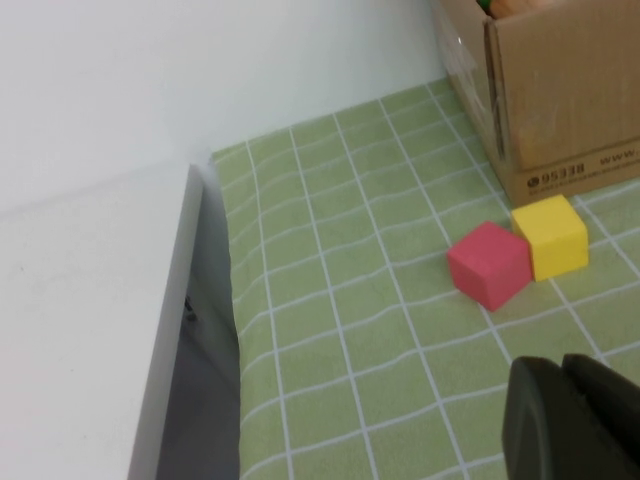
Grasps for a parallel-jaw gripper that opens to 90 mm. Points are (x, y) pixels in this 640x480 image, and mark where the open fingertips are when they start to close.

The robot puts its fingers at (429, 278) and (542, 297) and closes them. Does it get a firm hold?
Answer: Yes

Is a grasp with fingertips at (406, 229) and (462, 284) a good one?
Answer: No

